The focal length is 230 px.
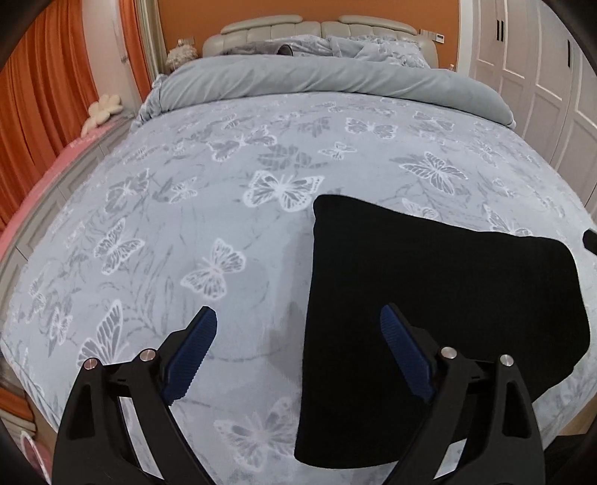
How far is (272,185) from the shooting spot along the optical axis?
1.086 feet

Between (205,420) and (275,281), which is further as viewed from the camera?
(275,281)

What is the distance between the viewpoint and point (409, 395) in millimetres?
132

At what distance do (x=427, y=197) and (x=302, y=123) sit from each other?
34.9 cm

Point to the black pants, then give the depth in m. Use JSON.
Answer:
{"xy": [428, 298], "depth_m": 0.181}

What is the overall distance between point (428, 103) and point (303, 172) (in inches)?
29.54

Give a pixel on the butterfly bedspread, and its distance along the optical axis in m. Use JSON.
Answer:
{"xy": [224, 187], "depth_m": 0.340}

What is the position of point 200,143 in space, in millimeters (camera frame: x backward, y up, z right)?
(-473, 233, -227)

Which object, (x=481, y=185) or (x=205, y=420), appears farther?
(x=481, y=185)

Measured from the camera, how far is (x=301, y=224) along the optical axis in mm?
273

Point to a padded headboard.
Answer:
(261, 25)

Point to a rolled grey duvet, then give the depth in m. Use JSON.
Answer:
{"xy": [335, 82], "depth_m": 0.699}

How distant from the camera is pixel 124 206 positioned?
0.34m

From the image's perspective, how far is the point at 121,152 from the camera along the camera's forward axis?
56.9 cm

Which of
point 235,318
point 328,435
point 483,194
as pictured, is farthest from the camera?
point 483,194

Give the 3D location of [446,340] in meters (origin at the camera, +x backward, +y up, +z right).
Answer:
(-0.154, -0.083, 0.128)

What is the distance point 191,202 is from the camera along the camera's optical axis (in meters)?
0.32

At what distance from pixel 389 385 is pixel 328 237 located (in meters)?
0.15

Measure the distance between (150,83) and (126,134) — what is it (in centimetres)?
46.4

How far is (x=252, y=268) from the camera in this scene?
0.24 meters

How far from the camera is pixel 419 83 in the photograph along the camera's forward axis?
0.63 metres
